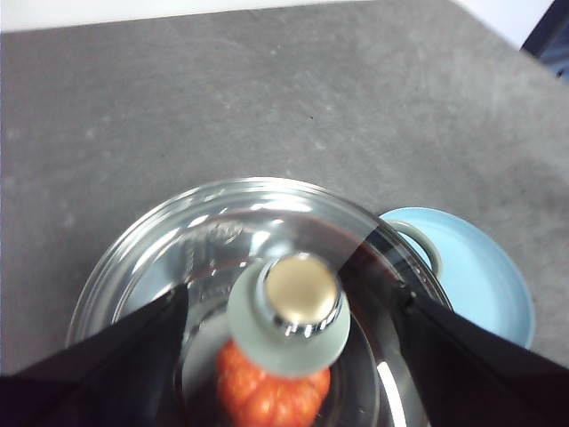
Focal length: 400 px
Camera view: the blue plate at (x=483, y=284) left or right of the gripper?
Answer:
right
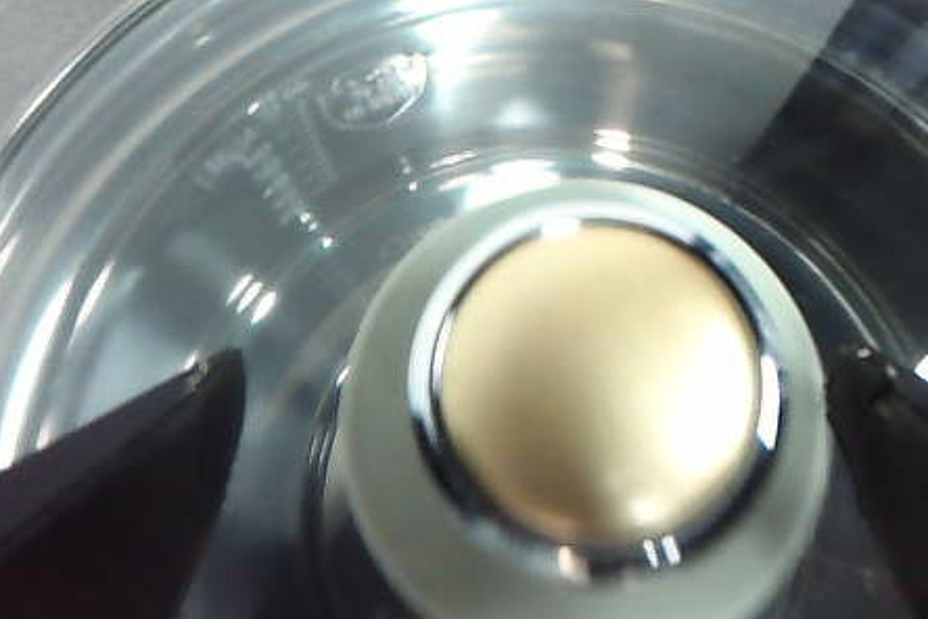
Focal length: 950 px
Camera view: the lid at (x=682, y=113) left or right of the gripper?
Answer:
right
